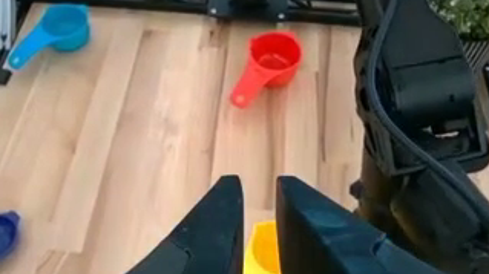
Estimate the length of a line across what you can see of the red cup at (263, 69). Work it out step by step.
True size ≈ 6.6 cm
Opposite edges: (247, 63), (290, 79)
Size in pixels = √((290 − 247)² + (79 − 63)²) = 46 px
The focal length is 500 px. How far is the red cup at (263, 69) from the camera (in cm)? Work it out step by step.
Depth = focal length × true size ÷ size in pixels = 500 × 6.6 ÷ 46 = 71.7 cm
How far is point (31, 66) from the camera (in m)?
0.75
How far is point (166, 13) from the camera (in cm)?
82.3
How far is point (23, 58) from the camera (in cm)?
72.0
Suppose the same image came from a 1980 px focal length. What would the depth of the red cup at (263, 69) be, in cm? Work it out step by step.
Depth = focal length × true size ÷ size in pixels = 1980 × 6.6 ÷ 46 = 284.1 cm
